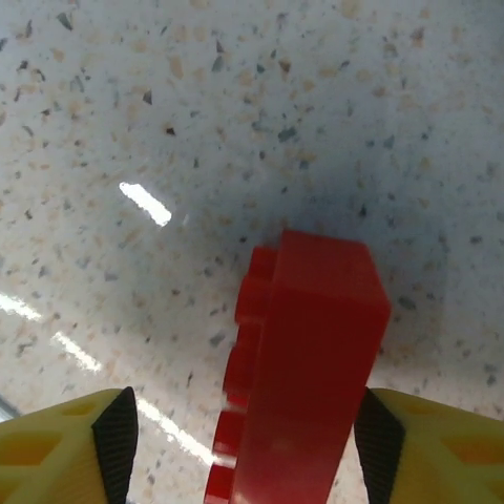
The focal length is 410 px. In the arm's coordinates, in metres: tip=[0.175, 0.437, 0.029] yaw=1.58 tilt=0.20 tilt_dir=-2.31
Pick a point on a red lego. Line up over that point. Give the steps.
Red lego: at (312, 347)
Going straight down, the gripper lands at: (246, 408)
Gap right in the picture ≈ 0.014 m
Gap up in the picture ≈ 0.027 m
Picture right, in the arm's axes = (cos(yaw), sin(yaw)) = (cos(1.58), sin(1.58)) = (-0.009, 1.000)
Picture up, in the arm's axes = (-sin(yaw), cos(yaw)) = (-1.000, -0.009)
Move = gap right × picture right + gap up × picture up = 0.014 × (-0.009, 1.000) + 0.027 × (-1.000, -0.009) = (-0.027, 0.014) m
Goal = tip + move = (0.175, 0.437) + (-0.027, 0.014) = (0.148, 0.451) m
Distance to move = √((-0.027)² + 0.014²) = 0.030 m
Lined up before moving (within 0.02 m)? 0.030 ≥ 0.02, so no
